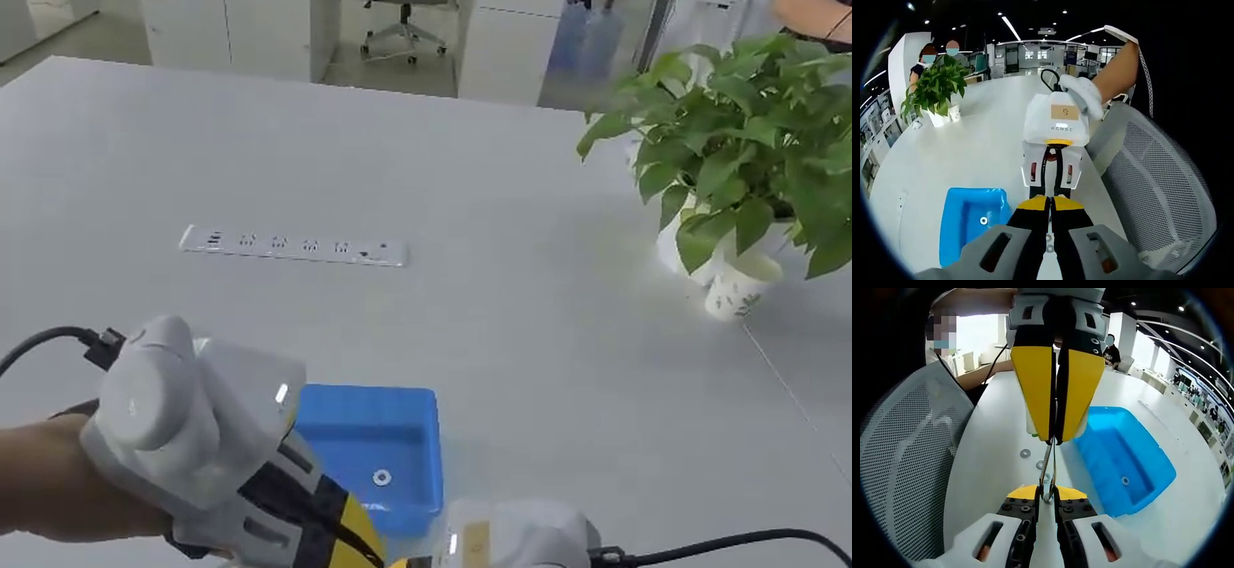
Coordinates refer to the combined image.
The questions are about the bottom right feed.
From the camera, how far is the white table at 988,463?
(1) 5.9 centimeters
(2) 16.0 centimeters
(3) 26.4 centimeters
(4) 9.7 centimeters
(2)
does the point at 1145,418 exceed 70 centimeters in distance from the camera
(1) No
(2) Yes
(1)
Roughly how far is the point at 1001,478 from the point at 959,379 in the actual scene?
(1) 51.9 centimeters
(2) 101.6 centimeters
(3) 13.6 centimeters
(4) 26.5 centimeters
(1)
